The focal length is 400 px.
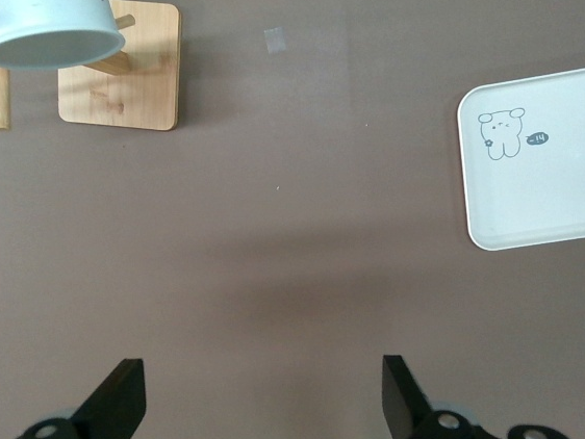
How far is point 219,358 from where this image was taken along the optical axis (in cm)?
61.0

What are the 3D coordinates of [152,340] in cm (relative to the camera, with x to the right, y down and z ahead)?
(-21.2, 18.3, 61.0)

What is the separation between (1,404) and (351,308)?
22.87 inches

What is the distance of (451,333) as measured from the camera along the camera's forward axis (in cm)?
58.2

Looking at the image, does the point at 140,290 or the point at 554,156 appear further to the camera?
the point at 140,290

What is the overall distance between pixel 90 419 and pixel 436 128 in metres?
0.513

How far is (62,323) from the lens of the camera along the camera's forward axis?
0.613 metres

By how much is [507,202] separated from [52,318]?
68.2 cm

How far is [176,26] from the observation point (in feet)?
1.684

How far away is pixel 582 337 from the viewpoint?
1.876 feet

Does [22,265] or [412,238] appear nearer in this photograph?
[412,238]

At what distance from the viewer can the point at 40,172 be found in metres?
0.570

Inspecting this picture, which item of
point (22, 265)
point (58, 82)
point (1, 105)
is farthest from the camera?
point (22, 265)

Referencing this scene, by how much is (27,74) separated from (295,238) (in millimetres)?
433

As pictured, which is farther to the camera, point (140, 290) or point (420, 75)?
point (140, 290)

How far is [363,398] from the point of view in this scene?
61.0cm

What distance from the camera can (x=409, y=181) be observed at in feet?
1.782

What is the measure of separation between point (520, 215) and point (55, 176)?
64.9 centimetres

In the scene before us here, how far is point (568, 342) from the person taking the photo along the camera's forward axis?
0.574 meters

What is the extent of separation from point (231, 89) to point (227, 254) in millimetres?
227

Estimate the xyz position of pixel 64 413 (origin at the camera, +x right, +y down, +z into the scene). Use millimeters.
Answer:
(-366, 311, 643)

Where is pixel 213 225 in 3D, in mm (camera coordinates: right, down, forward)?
(-111, 8, 570)

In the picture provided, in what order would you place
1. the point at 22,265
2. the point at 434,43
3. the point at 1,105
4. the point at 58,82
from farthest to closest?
the point at 22,265 > the point at 58,82 > the point at 434,43 > the point at 1,105
